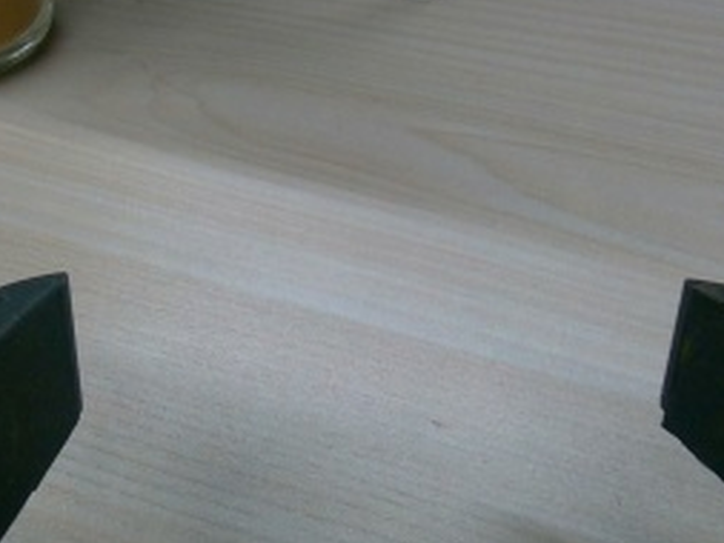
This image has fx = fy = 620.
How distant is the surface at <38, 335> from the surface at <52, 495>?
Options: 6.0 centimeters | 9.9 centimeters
9.9 centimeters
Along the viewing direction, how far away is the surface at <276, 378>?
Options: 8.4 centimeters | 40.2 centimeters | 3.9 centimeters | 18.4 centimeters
18.4 centimeters
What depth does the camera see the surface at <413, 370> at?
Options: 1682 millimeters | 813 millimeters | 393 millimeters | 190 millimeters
190 millimeters
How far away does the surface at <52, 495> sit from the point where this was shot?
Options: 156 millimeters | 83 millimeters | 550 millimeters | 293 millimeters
156 millimeters
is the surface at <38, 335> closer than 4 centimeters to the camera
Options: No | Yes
No
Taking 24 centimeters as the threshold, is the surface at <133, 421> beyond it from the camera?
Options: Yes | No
No
